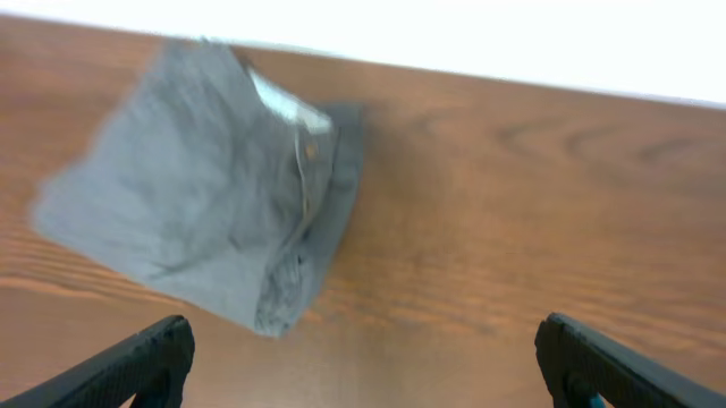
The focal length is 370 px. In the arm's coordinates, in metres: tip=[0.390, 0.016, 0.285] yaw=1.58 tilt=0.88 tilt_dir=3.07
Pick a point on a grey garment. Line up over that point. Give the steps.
Grey garment: pixel (205, 197)
Where the gripper would land: (331, 360)
Error right in the picture ≈ -0.135 m
Error up in the picture ≈ 0.148 m
Picture right, in the arm's axes = (cos(yaw), sin(yaw)) = (cos(1.58), sin(1.58)) = (-0.009, 1.000)
Picture up, in the arm's axes = (-sin(yaw), cos(yaw)) = (-1.000, -0.009)
Move = error right × picture right + error up × picture up = -0.135 × (-0.009, 1.000) + 0.148 × (-1.000, -0.009) = (-0.147, -0.136) m
New position = tip + move = (0.390, 0.016) + (-0.147, -0.136) = (0.243, -0.120) m
Length of the move = √((-0.147)² + (-0.136)²) = 0.200 m
Lined up before the move (within 0.02 m)? 0.200 ≥ 0.02, so no
